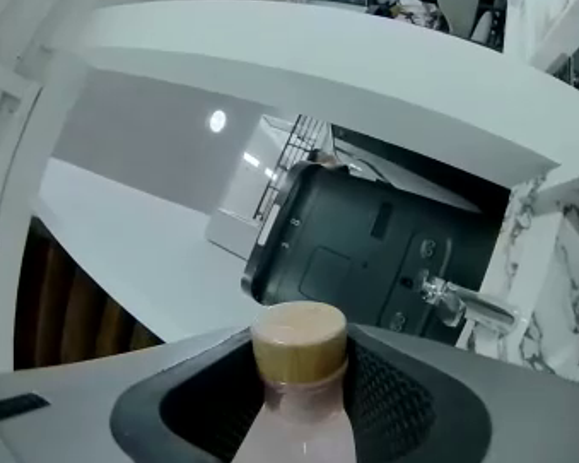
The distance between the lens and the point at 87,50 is 83.5 centimetres.
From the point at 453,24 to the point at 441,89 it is 145.1 centimetres.
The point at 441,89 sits 42.0 centimetres from the camera.
